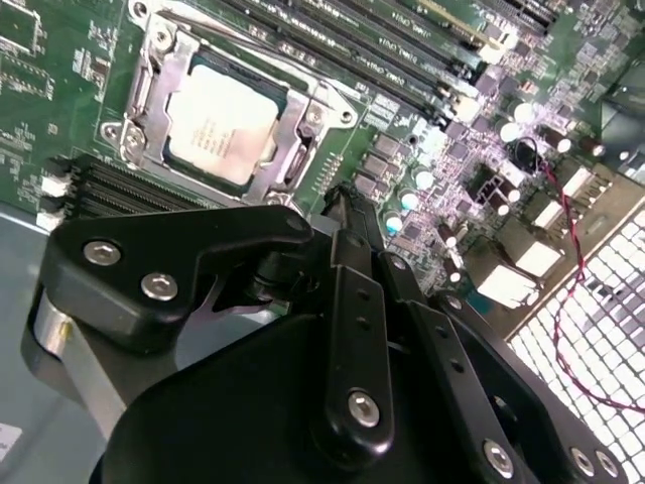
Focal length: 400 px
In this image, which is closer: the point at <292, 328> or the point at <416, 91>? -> Looking at the point at <292, 328> and the point at <416, 91>, the camera sits closer to the point at <292, 328>.
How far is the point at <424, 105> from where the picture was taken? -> From the look of it, the point at <424, 105> is 6.8 in from the camera.
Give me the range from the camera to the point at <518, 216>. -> The point at <518, 216> is at a depth of 7.9 in.
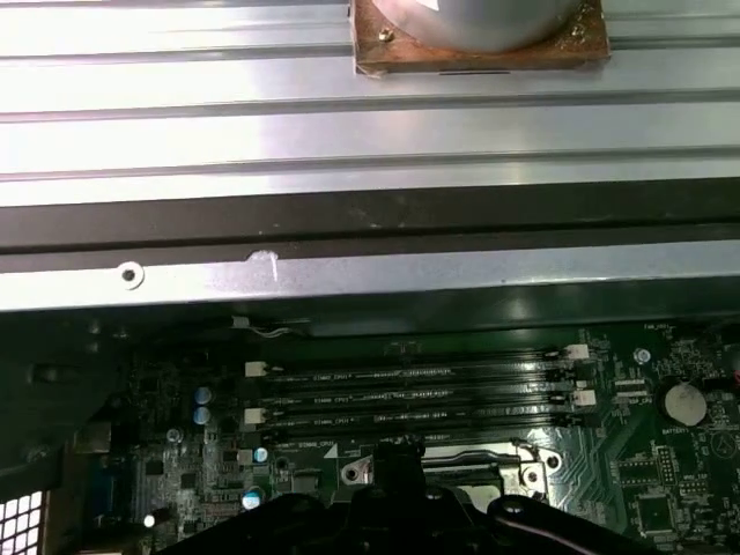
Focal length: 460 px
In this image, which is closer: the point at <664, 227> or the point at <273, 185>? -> Looking at the point at <664, 227> and the point at <273, 185>, the camera sits closer to the point at <664, 227>.
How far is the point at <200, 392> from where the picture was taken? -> From the look of it, the point at <200, 392> is 8.4 in from the camera.
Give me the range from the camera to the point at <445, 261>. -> The point at <445, 261> is at a depth of 3.2 in.
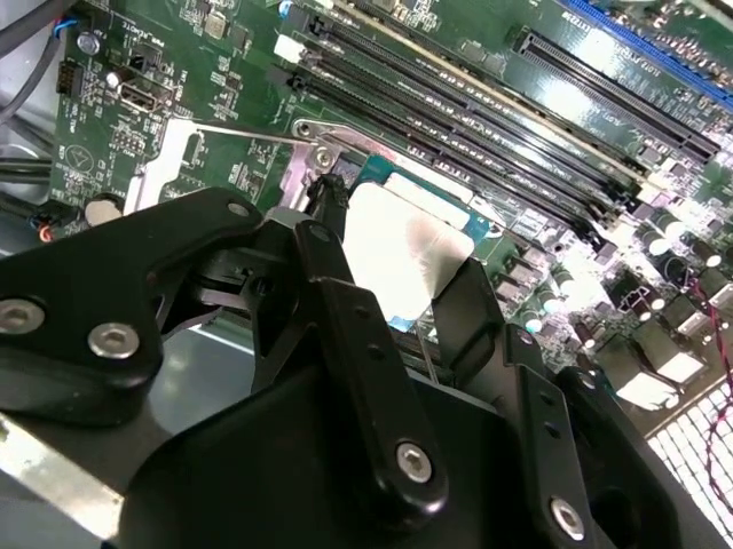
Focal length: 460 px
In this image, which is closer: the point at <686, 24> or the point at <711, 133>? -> Looking at the point at <686, 24> and the point at <711, 133>, the camera sits closer to the point at <686, 24>.
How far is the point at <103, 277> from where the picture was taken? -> From the look of it, the point at <103, 277> is 2.7 in from the camera.
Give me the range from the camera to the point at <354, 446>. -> The point at <354, 446> is at a depth of 2.5 in.
